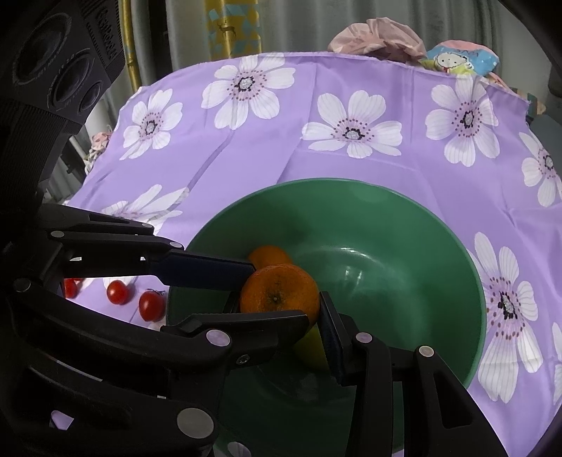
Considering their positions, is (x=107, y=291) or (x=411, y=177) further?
(x=411, y=177)

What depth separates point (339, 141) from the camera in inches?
16.59

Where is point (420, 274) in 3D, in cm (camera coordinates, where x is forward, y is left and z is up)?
(15.7, -12.1, -2.8)

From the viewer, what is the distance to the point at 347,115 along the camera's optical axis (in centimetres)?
44.0

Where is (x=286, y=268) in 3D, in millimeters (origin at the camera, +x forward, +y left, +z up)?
(105, -3, -13)

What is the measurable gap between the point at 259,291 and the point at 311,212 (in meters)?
0.118

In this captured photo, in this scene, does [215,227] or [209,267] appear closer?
[209,267]

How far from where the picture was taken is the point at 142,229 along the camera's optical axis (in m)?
0.100

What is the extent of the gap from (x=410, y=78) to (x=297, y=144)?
13.22 inches

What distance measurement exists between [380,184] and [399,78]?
0.312m

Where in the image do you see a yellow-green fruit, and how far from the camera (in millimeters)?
(311,347), 118 millimeters

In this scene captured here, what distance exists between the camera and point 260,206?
18.3 centimetres

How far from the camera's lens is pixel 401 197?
0.523 feet

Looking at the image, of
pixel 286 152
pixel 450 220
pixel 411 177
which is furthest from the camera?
pixel 286 152

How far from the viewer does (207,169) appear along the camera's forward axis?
367 millimetres

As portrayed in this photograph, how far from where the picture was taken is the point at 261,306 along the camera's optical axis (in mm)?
93

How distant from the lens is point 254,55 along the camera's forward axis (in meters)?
0.426

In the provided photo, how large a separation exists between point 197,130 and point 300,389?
0.587 m
